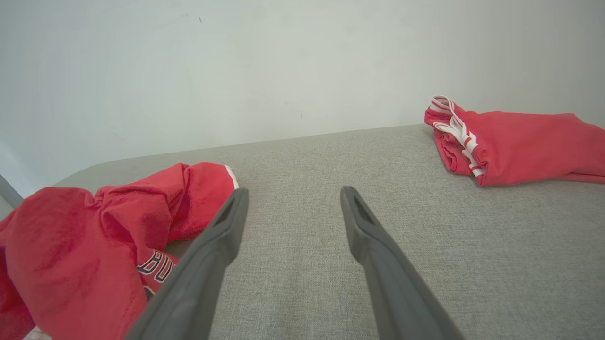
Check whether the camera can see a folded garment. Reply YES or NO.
YES

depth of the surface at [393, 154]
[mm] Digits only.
319

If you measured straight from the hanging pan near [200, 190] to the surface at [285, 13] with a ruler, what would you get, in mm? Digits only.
can't see any hanging pan

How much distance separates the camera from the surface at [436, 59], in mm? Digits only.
498

